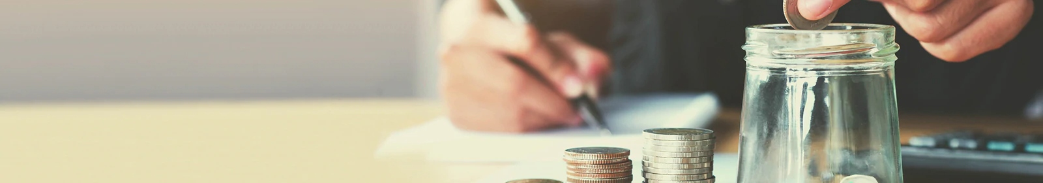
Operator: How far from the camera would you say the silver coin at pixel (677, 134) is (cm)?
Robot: Approximately 60.8 cm.
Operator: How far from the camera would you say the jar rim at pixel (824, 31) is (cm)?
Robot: Approximately 56.9 cm.
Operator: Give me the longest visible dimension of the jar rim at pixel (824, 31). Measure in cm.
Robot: Approximately 6.4 cm.
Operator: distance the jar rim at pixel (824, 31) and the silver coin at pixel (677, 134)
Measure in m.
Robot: Approximately 0.080 m.
